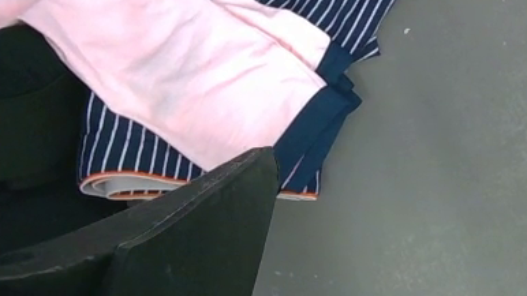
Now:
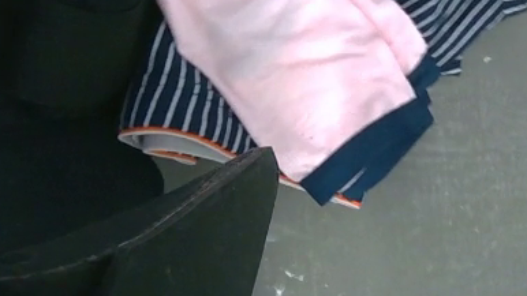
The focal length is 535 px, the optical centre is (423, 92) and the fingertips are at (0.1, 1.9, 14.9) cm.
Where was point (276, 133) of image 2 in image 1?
[213, 152]
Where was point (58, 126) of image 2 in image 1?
[26, 193]
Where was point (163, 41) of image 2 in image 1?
[94, 106]
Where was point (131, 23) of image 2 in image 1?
[53, 99]
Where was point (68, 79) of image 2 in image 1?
[16, 154]
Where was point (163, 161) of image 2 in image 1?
[124, 203]
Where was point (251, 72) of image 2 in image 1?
[176, 109]
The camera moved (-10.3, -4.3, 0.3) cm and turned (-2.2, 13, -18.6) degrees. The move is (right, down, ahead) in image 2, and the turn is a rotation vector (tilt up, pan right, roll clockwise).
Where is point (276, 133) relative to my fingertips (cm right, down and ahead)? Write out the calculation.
Same point in image 1: (213, 152)
Lens distortion: small
With the camera's turn undone = (213, 152) rotated by (2.2, -13, 18.6) degrees = (52, 38)
Parallax in x = 52 − 276 = -224 px
Pixels from centre = 52 − 423 = -371 px
Depth = (focal length × move right − pixels from centre × move ahead) ÷ parallax = (535 × (-10.3) − (-371) × 0.3) ÷ (-224) = (-5510.5 − (-111.3)) ÷ (-224) = -5399.2 ÷ (-224) = 24.1 cm
Right of the camera = (x − centre x) × depth ÷ focal length = (276 − 423) × 24.1 ÷ 535 = -6.6 cm
Down from the camera = (y − centre y) × depth ÷ focal length = (133 − 92) × 24.1 ÷ 535 = 1.8 cm
Offset = (right, down, depth) − fingertips = (-6.6, 1.8, 24.1) − (0.1, 1.9, 14.9) = (-6.7, -0.1, 9.2) cm
Between the fingers? no
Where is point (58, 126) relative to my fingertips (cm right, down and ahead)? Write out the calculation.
Same point in image 1: (26, 193)
Lens distortion: small
With the camera's turn undone = (26, 193) rotated by (2.2, -13, 18.6) degrees = (-215, 8)
Parallax in x = -215 − 58 = -273 px
Pixels from centre = -215 − 423 = -638 px
Depth = (focal length × move right − pixels from centre × move ahead) ÷ parallax = (535 × (-10.3) − (-638) × 0.3) ÷ (-273) = (-5510.5 − (-191.4)) ÷ (-273) = -5319.1 ÷ (-273) = 19.5 cm
Right of the camera ≈ -13.5 cm
Down from the camera ≈ 1.3 cm
Offset = (right, down, depth) − fingertips = (-13.5, 1.3, 19.5) − (0.1, 1.9, 14.9) = (-13.6, -0.6, 4.6) cm
Between the fingers? no
